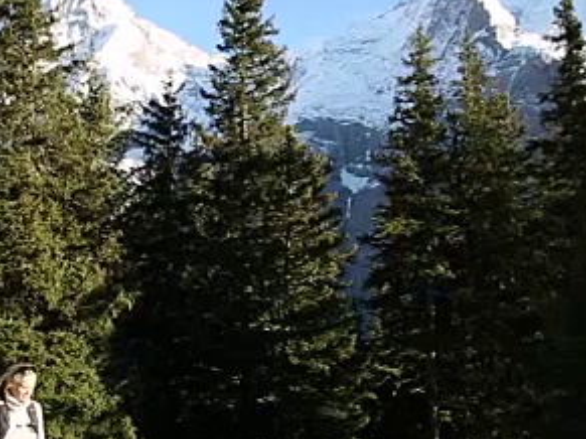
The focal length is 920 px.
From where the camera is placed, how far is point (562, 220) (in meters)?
28.3

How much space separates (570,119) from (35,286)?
58.6 ft

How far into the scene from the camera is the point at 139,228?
30548 millimetres

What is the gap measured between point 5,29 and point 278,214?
9.52 m

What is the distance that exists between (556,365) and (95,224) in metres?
13.3

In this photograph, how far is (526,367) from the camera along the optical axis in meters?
26.9

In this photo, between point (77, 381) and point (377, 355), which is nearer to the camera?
point (77, 381)

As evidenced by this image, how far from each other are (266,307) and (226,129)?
652 cm

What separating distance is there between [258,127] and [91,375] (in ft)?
34.6

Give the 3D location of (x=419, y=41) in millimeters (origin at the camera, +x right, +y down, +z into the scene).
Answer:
(4042, -5723, 30270)

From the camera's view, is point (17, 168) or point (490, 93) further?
point (490, 93)

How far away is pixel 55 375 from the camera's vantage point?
22516mm

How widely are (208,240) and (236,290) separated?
5.98 feet

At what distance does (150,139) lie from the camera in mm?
32210

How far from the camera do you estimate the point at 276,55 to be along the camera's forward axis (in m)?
30.5

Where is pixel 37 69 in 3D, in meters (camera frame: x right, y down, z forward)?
(-7.30, -4.28, 26.00)

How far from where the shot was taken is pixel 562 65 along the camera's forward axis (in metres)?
30.9

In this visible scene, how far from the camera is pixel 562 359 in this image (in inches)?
904

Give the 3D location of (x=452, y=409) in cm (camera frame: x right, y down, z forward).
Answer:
(476, 574, 2810)

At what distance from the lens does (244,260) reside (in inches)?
1082

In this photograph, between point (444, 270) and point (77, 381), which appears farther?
point (444, 270)
